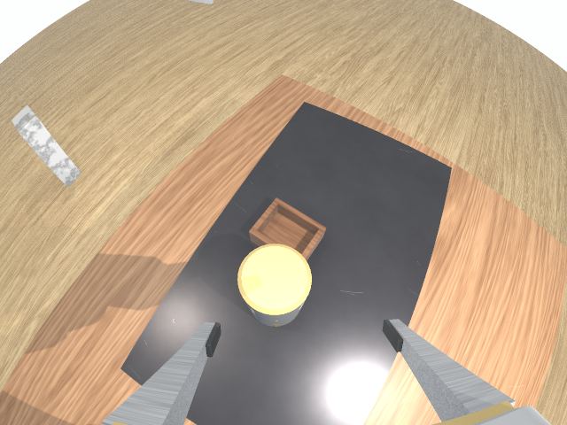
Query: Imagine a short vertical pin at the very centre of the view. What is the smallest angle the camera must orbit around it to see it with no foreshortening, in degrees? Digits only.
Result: 62
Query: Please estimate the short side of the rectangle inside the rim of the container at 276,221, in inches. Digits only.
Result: 1.9
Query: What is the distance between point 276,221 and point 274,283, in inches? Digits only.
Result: 6.4
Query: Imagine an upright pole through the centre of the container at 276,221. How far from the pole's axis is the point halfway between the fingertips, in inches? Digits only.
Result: 5.6
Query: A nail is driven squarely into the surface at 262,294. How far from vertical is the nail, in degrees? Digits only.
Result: 0
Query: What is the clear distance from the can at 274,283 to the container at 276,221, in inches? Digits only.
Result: 0.6
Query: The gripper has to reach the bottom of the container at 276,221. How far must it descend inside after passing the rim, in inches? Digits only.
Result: 1.0
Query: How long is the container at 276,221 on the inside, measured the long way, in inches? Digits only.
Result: 2.5
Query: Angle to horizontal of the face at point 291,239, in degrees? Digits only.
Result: 0
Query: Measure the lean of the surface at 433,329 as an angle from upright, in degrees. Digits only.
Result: 90
